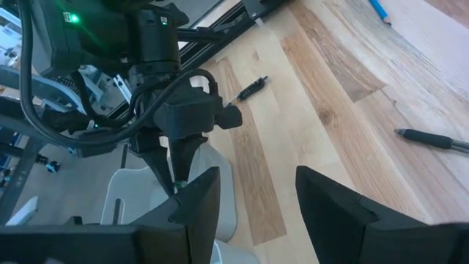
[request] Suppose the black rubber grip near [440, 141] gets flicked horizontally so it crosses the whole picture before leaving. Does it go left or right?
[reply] left
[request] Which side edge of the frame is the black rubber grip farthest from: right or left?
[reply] left
